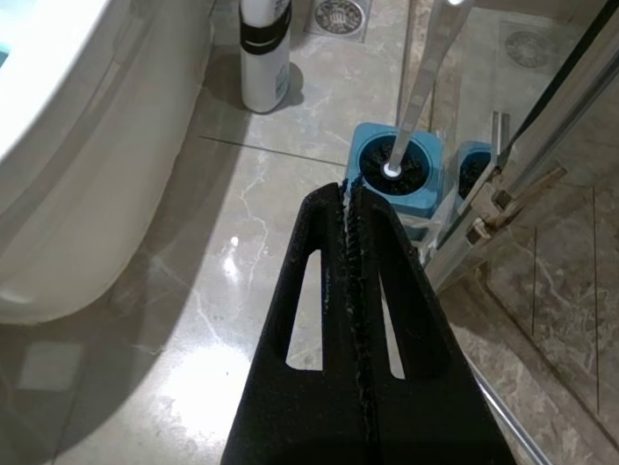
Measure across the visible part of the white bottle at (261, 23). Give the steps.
Real size: about 6.7 cm
Opposite edges: (239, 23), (291, 23)
Size in the image = 291 - 239 = 52 px
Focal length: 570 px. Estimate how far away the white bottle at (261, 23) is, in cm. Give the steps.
Distance = focal length * real size / size in the image = 570 * 6.7 / 52 = 73.4 cm
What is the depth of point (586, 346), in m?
0.71
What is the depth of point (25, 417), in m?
0.67
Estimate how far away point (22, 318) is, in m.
0.68
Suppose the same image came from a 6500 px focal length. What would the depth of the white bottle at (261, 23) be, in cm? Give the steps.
Distance = focal length * real size / size in the image = 6500 * 6.7 / 52 = 837.5 cm
